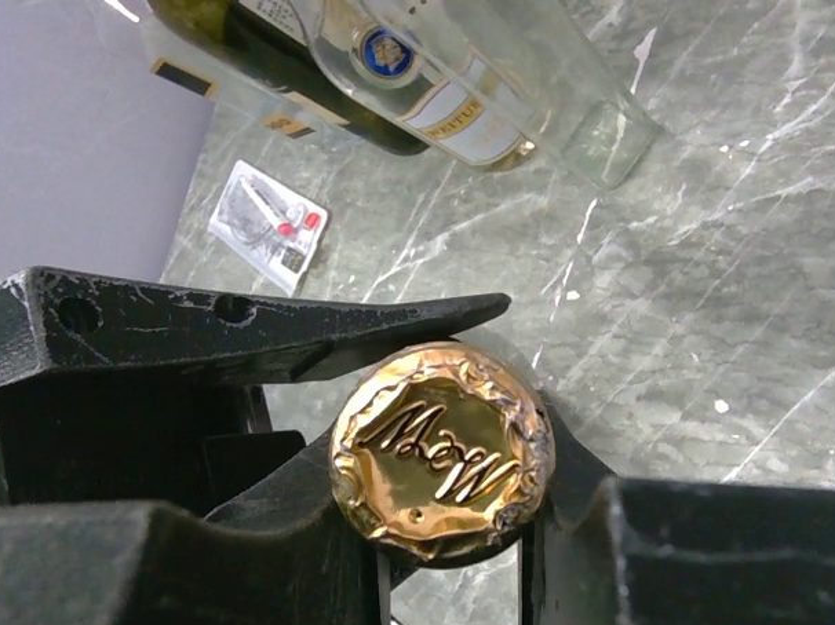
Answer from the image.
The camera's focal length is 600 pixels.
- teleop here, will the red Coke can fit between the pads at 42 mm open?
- Not in this picture
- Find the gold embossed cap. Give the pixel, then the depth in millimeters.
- (442, 450), 84 mm
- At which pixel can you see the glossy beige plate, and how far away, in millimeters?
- Glossy beige plate not found
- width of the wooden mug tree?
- Not in the image
